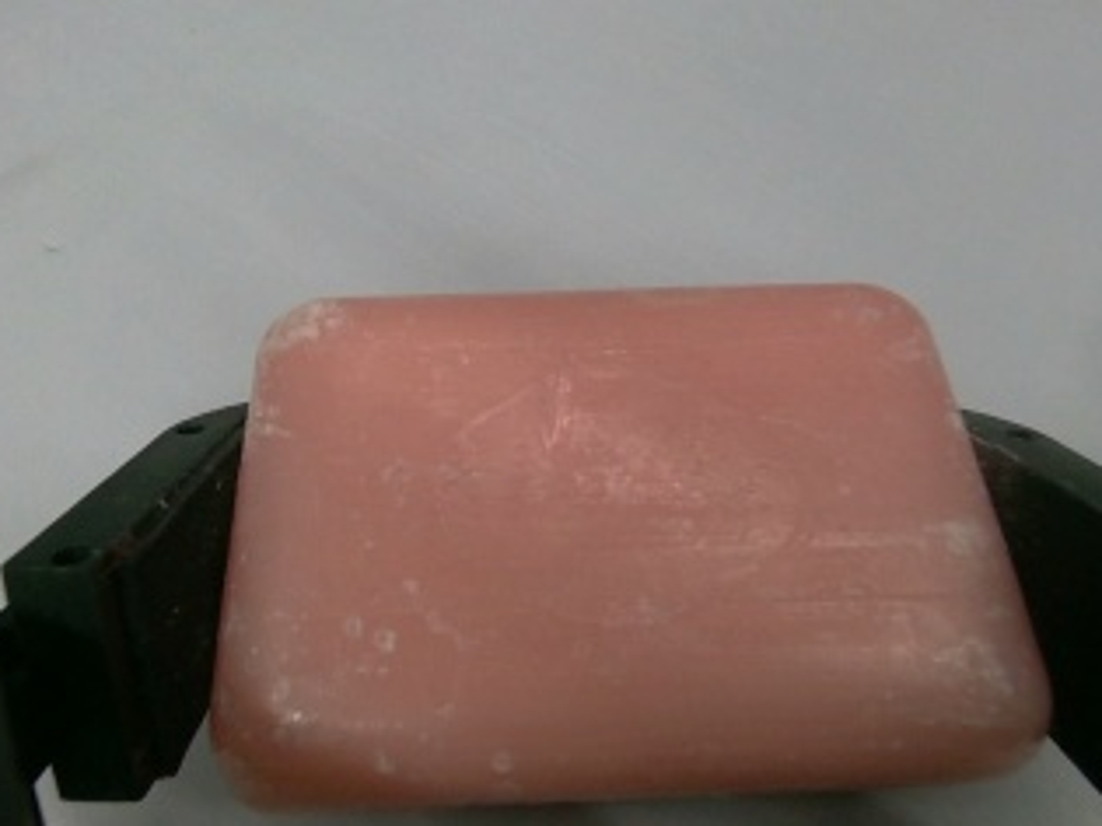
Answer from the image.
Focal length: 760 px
The pink soap bar at 624,572 has a depth from the camera of 6.6cm.
A gripper closing on the pink soap bar at 624,572 needs an opening of about 4.8cm.
The maximum extent of the pink soap bar at 624,572 is roughly 7.0cm.
